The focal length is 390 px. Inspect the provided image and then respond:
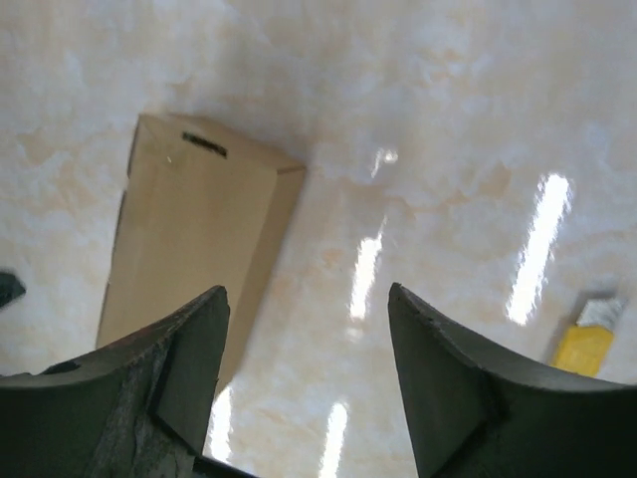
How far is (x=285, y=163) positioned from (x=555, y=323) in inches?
7.46

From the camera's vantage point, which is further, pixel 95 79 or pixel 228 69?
pixel 95 79

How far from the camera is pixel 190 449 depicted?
10.5 centimetres

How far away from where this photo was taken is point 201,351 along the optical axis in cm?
11.6

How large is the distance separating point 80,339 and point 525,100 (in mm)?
398

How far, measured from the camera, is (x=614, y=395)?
4.1 cm

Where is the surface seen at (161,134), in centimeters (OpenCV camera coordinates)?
(-8.9, -6.1, 22.1)

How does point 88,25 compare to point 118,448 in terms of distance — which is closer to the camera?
point 118,448

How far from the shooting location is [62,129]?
0.305 metres

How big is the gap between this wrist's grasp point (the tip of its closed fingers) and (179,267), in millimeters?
121

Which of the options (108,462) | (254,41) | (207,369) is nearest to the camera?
(108,462)

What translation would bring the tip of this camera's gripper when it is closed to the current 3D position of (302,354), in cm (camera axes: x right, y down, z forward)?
(-0.8, 6.3, 14.1)

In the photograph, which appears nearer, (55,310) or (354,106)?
(354,106)

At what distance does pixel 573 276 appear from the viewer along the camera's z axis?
22.5cm

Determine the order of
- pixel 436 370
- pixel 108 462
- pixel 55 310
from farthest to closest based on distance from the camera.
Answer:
pixel 55 310, pixel 436 370, pixel 108 462

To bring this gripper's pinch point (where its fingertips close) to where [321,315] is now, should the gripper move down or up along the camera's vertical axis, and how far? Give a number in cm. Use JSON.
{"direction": "down", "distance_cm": 3.2}

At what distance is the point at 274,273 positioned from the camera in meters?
0.281

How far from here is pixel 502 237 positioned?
9.12 inches

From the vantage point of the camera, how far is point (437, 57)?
219mm

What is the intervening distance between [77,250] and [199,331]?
27.6 centimetres

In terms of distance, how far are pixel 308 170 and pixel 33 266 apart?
0.277 m

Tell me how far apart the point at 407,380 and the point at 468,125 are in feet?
0.532

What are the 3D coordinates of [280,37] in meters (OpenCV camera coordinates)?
(-0.024, -0.127, 0.241)

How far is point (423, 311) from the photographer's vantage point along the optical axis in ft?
0.371

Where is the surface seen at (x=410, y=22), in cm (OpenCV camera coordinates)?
(5.2, -12.4, 21.9)

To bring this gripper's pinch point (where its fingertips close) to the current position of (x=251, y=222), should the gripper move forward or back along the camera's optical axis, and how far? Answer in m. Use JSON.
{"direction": "forward", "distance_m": 0.068}

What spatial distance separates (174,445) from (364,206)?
185mm
